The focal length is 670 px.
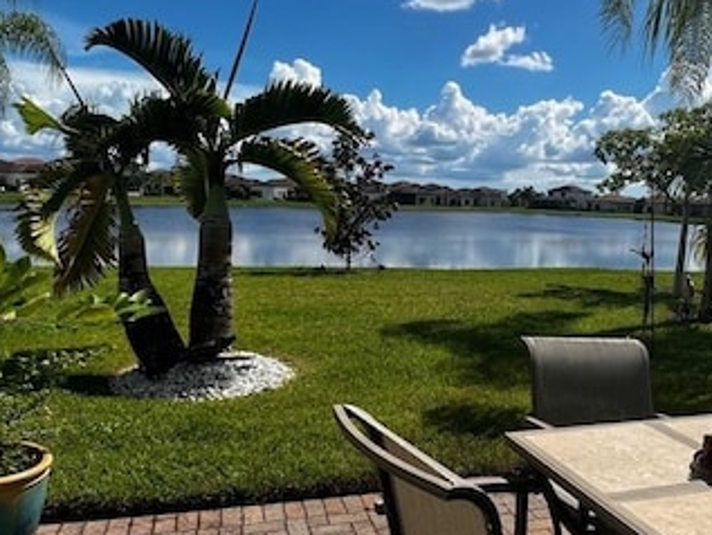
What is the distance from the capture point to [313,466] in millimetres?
4212

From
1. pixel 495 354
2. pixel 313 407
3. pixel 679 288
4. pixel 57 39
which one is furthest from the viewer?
pixel 57 39

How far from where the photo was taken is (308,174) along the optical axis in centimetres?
645

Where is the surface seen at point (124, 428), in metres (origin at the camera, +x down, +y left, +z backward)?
(1.17, 1.63, -5.02)

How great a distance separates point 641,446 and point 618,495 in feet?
1.70

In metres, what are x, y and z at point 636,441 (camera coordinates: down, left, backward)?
(0.69, -1.11, -2.48)

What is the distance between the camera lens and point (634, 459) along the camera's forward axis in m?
2.29

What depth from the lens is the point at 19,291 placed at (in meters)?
1.73

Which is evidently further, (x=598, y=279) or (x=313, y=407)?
(x=598, y=279)

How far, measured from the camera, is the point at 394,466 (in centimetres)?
164

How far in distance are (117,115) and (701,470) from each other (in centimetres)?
530

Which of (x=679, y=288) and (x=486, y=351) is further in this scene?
(x=679, y=288)

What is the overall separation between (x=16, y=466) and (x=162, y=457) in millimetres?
1235

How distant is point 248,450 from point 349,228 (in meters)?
12.1

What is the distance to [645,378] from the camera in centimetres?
313

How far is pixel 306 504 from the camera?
152 inches

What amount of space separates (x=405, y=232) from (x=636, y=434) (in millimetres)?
28678

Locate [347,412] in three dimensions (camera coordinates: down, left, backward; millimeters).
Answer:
(445, 17, -2038)

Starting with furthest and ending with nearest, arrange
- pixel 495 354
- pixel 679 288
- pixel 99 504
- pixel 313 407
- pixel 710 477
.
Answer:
pixel 679 288, pixel 495 354, pixel 313 407, pixel 99 504, pixel 710 477

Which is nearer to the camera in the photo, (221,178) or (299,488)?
(299,488)

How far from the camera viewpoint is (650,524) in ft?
5.82

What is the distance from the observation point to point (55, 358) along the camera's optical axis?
3847 mm

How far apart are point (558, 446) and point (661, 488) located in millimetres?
460
